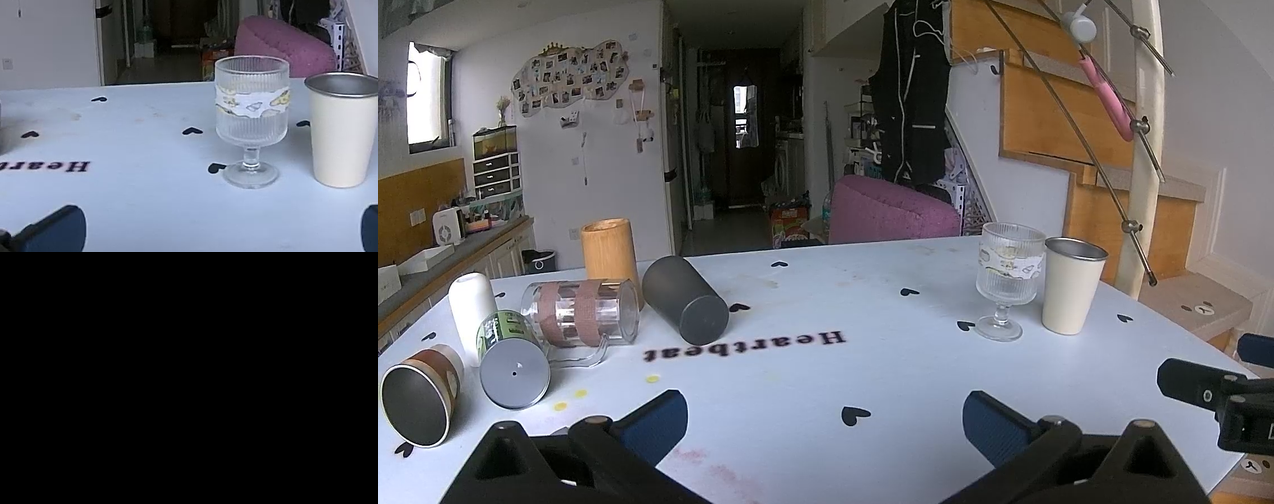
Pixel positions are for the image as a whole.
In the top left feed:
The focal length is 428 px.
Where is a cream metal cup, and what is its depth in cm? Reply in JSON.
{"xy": [344, 127], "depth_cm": 38.0}
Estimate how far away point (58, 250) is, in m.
0.105
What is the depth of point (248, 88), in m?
0.379
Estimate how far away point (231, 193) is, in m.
0.406
